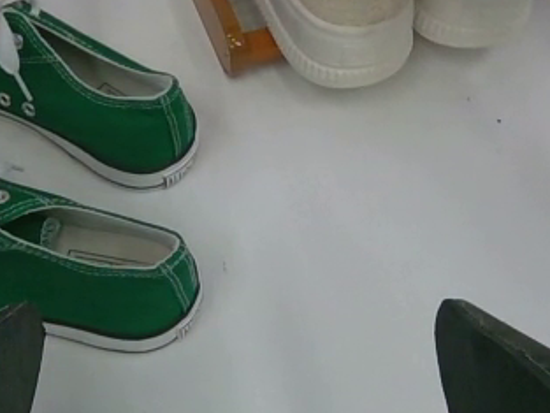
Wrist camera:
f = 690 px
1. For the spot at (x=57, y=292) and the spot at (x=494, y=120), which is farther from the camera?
The spot at (x=494, y=120)
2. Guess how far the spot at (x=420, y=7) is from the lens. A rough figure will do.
Approx. 17 inches
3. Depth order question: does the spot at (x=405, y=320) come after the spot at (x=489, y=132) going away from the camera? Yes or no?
No
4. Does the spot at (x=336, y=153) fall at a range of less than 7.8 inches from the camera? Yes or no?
No
